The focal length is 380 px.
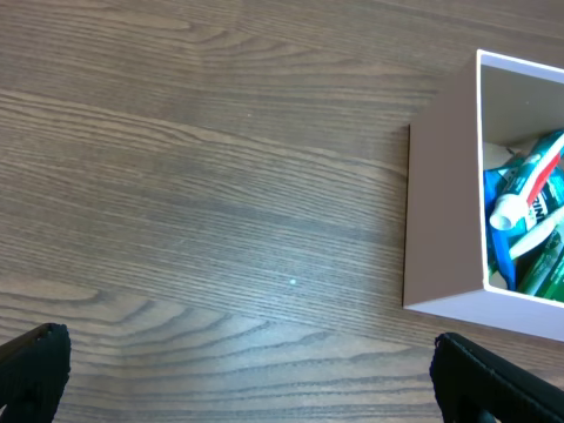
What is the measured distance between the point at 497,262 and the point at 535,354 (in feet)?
0.30

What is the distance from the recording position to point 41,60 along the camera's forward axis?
341 mm

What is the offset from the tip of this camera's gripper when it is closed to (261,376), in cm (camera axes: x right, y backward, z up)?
(-0.7, -19.2, -9.1)

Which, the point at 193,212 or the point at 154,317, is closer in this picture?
the point at 154,317

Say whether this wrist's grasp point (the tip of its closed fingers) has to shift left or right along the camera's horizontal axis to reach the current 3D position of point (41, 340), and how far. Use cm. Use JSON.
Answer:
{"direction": "left", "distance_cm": 4.3}

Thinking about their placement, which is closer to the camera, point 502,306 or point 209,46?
point 502,306

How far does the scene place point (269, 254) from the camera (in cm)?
32.0

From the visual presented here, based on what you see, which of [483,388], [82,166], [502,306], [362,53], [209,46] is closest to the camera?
[483,388]

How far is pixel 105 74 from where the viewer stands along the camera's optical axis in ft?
1.14

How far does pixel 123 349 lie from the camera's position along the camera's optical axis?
0.895 feet

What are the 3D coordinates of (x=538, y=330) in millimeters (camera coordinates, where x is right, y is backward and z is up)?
(199, -313, -93)

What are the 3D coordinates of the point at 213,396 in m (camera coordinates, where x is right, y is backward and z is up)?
(-0.051, -0.275, -0.136)

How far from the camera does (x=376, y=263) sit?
336 millimetres

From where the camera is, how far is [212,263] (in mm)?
308

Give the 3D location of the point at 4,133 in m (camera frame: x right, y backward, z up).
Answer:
(-0.242, -0.310, 0.068)

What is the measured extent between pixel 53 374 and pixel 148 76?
1.078 feet

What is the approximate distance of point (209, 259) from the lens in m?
0.31

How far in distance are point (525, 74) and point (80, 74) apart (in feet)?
1.25

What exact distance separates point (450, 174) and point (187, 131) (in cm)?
22.3

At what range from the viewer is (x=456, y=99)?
0.31 m

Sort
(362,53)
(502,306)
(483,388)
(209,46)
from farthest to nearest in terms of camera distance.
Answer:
(362,53), (209,46), (502,306), (483,388)

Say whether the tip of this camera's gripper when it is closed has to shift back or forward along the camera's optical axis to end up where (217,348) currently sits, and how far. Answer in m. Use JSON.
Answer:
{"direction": "forward", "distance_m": 0.192}

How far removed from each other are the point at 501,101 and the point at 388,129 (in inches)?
3.76

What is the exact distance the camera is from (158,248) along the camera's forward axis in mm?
303

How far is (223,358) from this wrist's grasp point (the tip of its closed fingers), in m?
0.21

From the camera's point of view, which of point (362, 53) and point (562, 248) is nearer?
point (562, 248)

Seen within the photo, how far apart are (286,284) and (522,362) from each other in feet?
0.68
